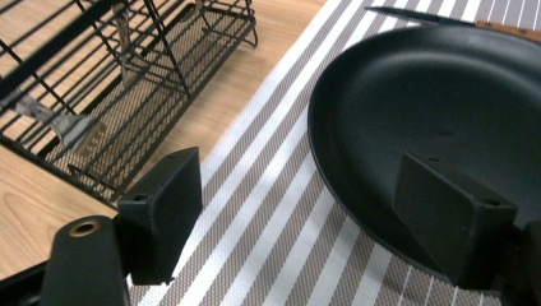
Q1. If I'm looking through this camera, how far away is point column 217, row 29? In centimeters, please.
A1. about 29.7 centimeters

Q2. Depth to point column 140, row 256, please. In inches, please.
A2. about 2.7 inches

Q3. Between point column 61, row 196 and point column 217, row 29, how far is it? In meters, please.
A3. about 0.215 meters

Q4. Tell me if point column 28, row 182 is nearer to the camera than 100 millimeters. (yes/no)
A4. no

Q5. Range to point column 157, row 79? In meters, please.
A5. about 0.275 meters

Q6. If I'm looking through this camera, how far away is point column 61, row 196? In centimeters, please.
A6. about 22.0 centimeters

